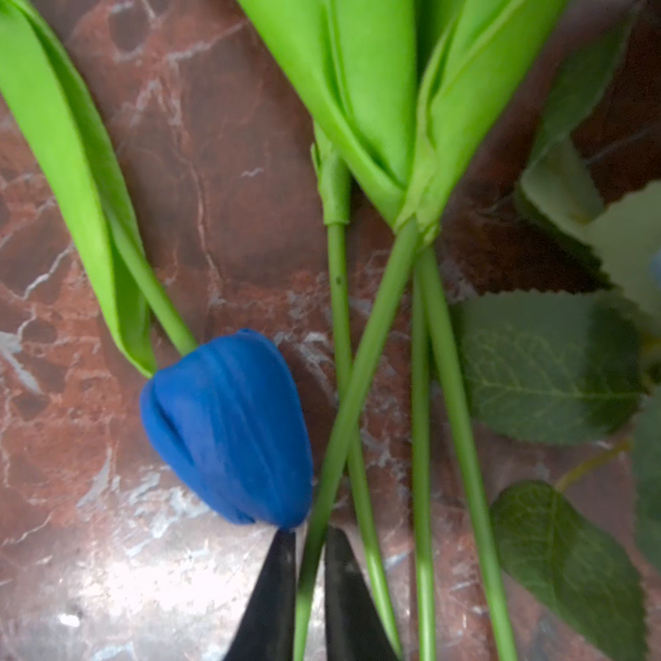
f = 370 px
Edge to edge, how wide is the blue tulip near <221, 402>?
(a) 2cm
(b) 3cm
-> (b)
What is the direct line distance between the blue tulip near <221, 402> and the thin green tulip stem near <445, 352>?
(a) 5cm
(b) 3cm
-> (a)
